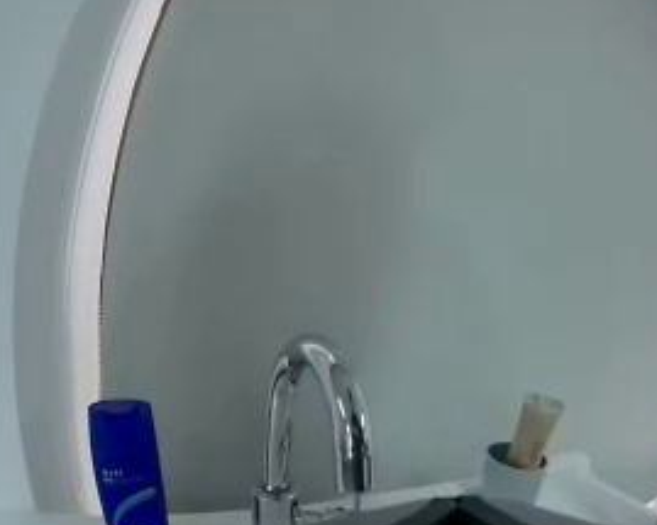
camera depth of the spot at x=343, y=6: 0.54 m
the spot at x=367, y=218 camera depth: 0.55 m
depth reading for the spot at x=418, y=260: 0.56 m
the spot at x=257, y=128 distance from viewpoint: 0.52 m
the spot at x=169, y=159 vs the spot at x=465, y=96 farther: The spot at x=465, y=96
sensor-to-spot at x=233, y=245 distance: 0.51 m
